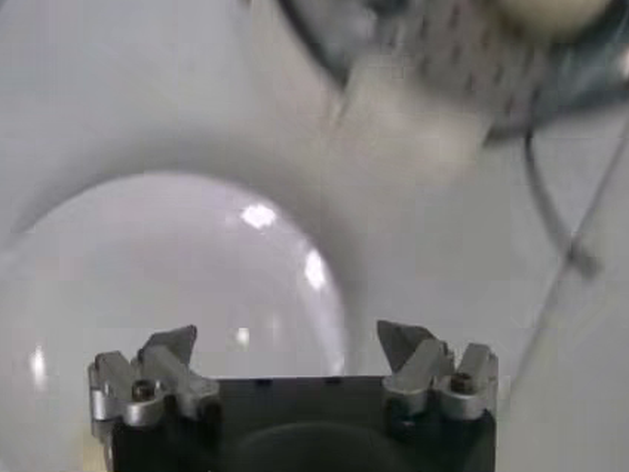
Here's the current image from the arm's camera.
> How far off is the steamer near (451, 52) from whoever took this picture? Tell me briefly.
Depth: 13.1 inches.
> Which lies at the greater depth: the plate near (156, 290) or the surface at (549, 198)? Answer in a sentence.
The farther one is the surface at (549, 198).
> Compare the depth of the surface at (580, 187) and the surface at (247, 253); which is closer to the camera? Answer in a sentence.
The surface at (247, 253) is the nearer one.
> Which has more distance from the camera: the surface at (254, 238) or the surface at (524, 39)? Answer in a sentence.
The surface at (254, 238) is further away.
> Camera distance of the surface at (396, 272)? Tell me briefly.
19.4 inches or so.
> please estimate depth for the surface at (304, 11)
Answer in a sentence.
It's about 11.8 inches away.
